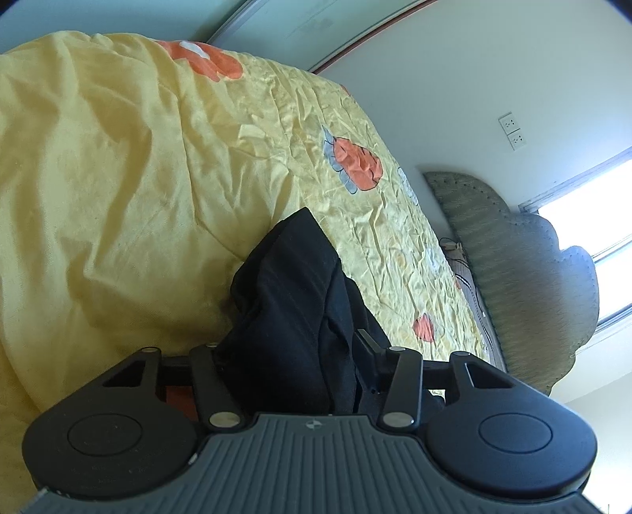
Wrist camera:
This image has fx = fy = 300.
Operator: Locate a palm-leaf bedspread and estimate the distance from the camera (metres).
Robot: I don't see a palm-leaf bedspread.
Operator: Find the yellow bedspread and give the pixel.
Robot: <119, 178>
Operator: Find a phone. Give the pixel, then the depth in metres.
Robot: I can't see the phone here.
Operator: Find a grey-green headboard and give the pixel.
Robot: <514, 277>
